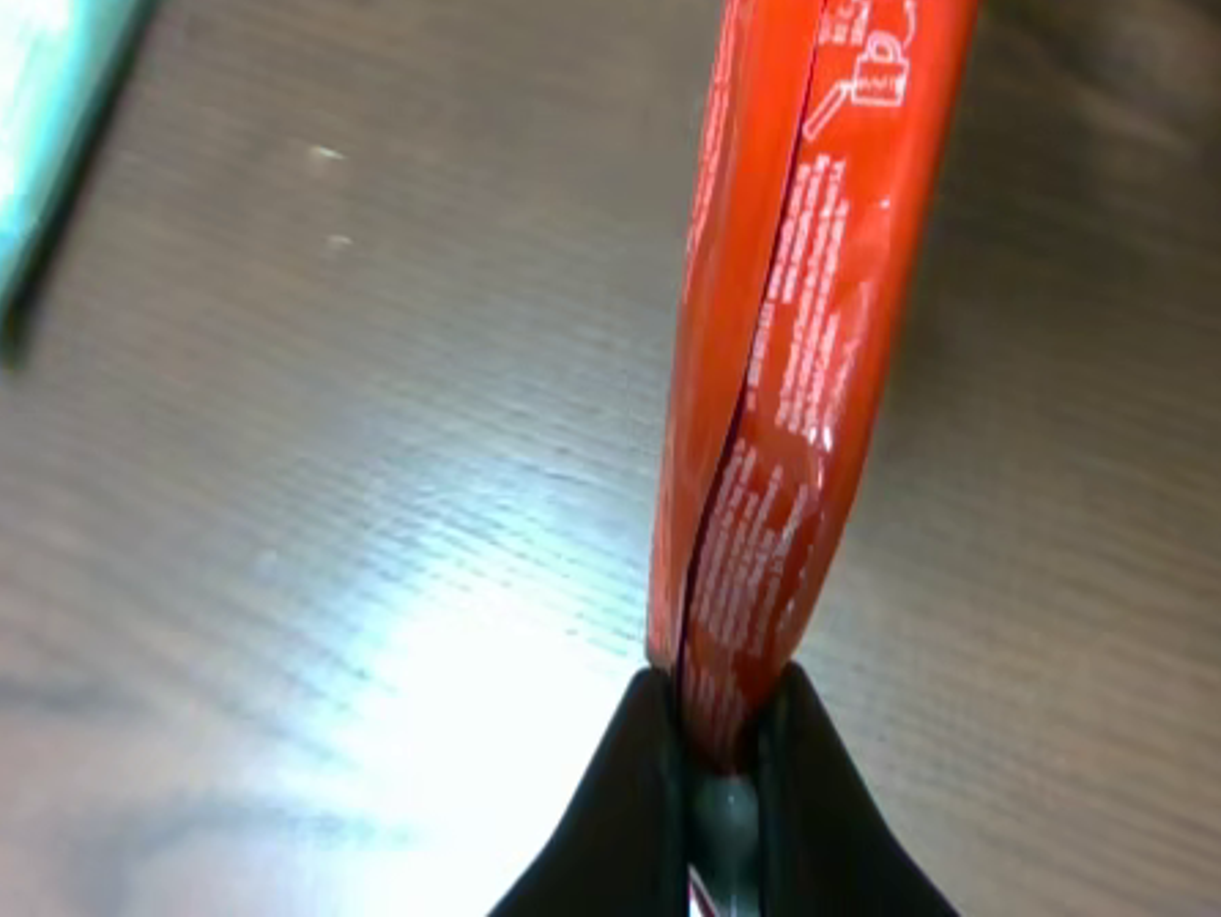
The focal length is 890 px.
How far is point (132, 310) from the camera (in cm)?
18.7
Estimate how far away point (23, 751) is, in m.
0.197
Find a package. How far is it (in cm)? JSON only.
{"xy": [852, 1], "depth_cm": 7.0}
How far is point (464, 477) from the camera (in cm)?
18.1
